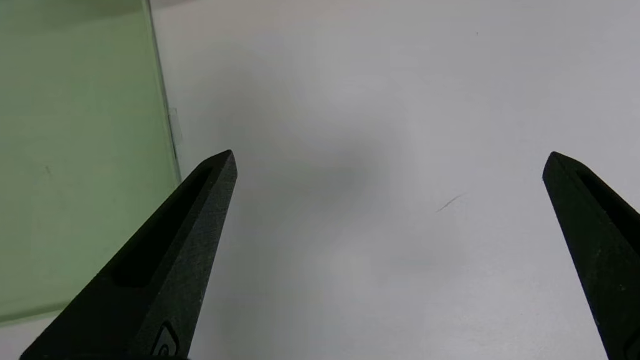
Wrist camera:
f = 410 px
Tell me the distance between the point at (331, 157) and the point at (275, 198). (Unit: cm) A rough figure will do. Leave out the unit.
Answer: 5
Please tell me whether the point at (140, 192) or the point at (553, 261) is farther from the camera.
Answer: point at (140, 192)
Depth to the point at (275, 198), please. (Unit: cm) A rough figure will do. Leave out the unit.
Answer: 32
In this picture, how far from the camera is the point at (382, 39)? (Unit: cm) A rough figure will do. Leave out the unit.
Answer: 32
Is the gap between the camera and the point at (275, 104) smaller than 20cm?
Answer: No
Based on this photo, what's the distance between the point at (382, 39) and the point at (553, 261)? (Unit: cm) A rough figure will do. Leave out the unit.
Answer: 21
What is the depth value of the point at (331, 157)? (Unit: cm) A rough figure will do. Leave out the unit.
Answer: 31
